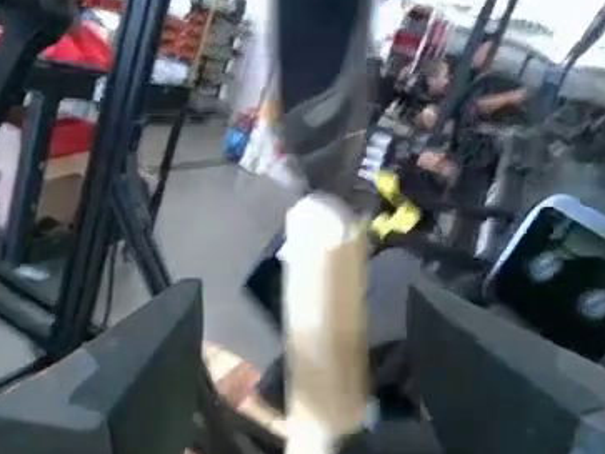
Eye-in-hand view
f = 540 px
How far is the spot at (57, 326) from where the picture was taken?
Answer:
Depth: 58.0 cm.
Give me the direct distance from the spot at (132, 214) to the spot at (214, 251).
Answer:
Roughly 230.7 cm.
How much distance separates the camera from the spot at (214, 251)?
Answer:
The spot at (214, 251) sits about 281.0 cm away.
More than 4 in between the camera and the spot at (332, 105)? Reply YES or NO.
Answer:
NO.
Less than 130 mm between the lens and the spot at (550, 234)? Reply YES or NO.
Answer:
NO.
